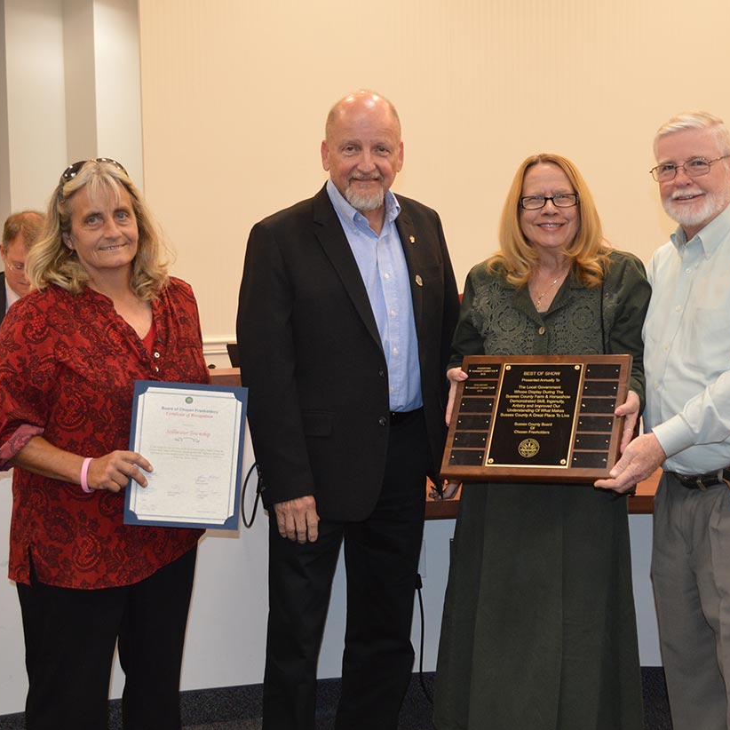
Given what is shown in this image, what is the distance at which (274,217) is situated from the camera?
8.41 feet

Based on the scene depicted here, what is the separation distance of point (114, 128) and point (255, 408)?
19.5 feet

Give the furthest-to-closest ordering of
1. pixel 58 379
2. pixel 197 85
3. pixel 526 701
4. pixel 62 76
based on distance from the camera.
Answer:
pixel 62 76
pixel 197 85
pixel 526 701
pixel 58 379

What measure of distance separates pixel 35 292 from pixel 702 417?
4.58 ft

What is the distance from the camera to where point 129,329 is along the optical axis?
7.32 feet

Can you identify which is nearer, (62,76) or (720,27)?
(720,27)

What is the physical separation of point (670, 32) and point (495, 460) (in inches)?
137

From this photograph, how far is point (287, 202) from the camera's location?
522 cm

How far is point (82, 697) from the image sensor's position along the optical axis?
7.42 feet

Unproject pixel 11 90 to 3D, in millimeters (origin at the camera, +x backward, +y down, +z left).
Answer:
(-7412, -1874, 2410)

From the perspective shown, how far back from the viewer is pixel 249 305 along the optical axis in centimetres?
250

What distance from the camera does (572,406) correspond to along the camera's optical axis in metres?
2.39

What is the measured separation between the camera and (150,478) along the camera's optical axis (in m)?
2.19

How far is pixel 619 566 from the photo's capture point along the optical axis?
8.38 ft

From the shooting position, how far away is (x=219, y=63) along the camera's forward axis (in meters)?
5.07

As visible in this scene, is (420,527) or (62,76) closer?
(420,527)

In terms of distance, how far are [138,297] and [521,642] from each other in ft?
3.93

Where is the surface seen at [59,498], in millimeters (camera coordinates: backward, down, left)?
(-2201, 268, 612)

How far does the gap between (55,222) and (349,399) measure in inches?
30.0

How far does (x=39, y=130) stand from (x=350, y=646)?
229 inches

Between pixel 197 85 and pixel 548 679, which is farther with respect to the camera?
pixel 197 85

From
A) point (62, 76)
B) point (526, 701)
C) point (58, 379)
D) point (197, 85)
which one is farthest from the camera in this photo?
point (62, 76)

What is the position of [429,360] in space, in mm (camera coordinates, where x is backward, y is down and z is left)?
(-2623, -12, -157)
